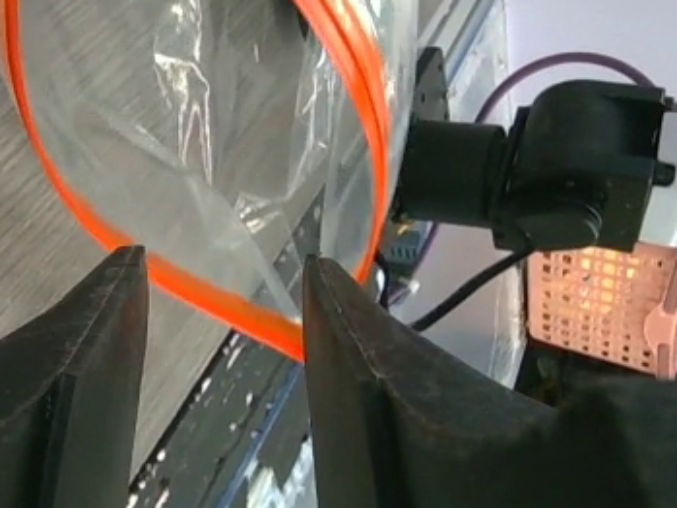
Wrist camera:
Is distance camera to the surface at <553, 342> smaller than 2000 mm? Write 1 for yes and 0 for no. 1
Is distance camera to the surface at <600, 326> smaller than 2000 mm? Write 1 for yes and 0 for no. 1
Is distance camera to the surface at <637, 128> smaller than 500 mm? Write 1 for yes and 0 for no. 1
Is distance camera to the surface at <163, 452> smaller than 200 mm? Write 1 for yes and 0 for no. 0
